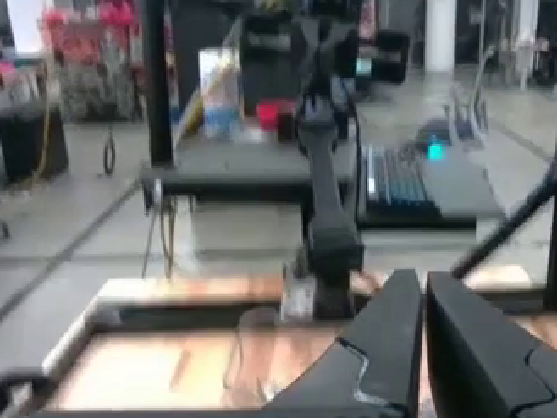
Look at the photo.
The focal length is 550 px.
Taking 1 m as the threshold, is the surface at (x=271, y=327) beyond it from the camera? Answer in JSON.
Answer: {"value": false}
The surface at (x=129, y=254) is how far from the surface at (x=271, y=327) in meters? Round it. Answer in JSON.
Answer: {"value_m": 2.0}
If I'm looking through this camera, how far away is the surface at (x=187, y=324) in meters? Round it. Answer in JSON.
Answer: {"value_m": 0.8}
How far away does the surface at (x=476, y=12) sit from the point where this was shot in meters? Round it. Answer in JSON.
Answer: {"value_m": 3.5}
